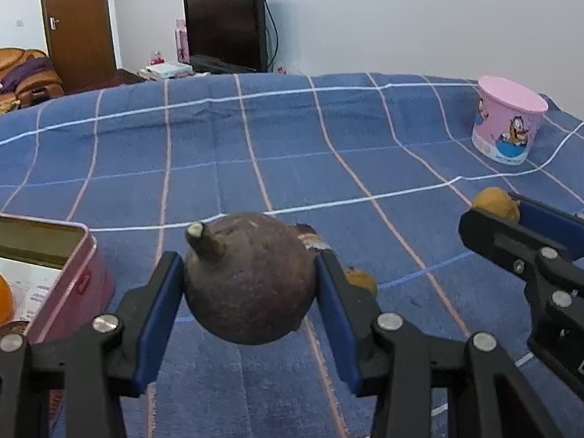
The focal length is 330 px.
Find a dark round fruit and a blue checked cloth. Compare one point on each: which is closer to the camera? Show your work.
Dark round fruit: at (250, 282), depth ≈ 9.7 cm
Blue checked cloth: at (201, 150), depth ≈ 35.5 cm
Depths: 9.7 < 35.5
Closer to the camera: dark round fruit
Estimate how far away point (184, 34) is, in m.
2.157
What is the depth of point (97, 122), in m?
0.368
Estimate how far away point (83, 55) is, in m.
3.673
